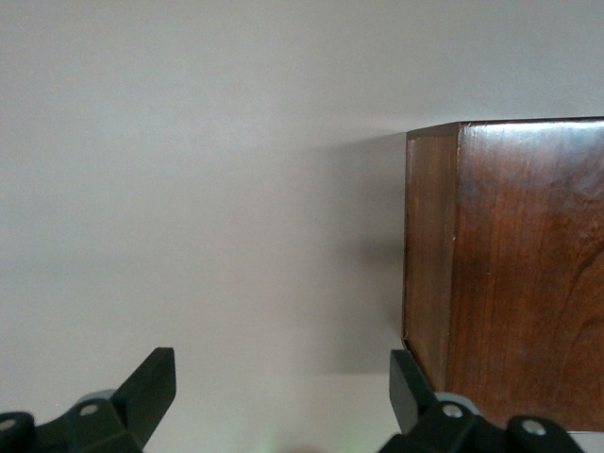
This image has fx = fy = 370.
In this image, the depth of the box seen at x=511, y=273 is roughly 14.8 inches.
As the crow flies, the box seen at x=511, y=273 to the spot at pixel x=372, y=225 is 9.5 inches.
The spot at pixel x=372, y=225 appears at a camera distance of 23.2 inches.
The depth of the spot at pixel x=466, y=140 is 13.8 inches.
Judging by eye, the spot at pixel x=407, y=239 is 22.6 inches from the camera.
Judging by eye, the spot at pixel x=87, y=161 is 23.0 inches from the camera.
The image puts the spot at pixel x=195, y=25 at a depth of 21.1 inches.
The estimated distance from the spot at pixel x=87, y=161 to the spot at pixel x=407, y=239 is 20.7 inches.
